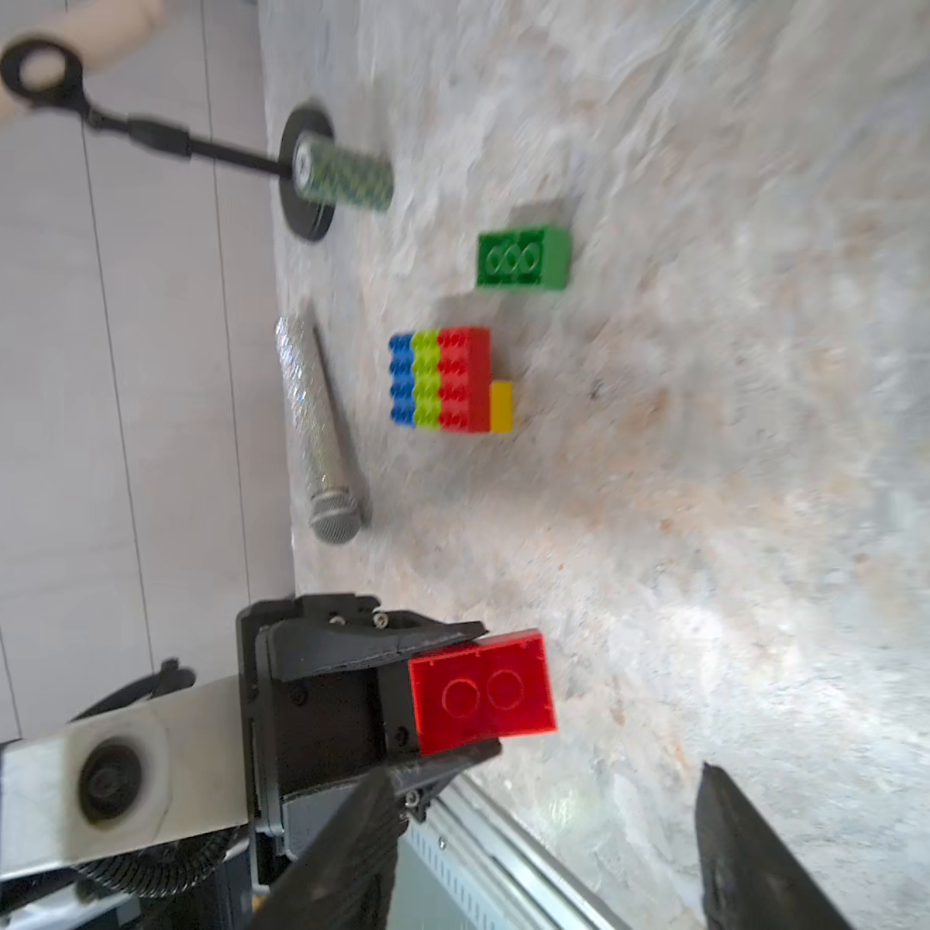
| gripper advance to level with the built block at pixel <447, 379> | 29.0 centimetres |
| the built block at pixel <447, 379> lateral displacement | 6.6 centimetres to the left |
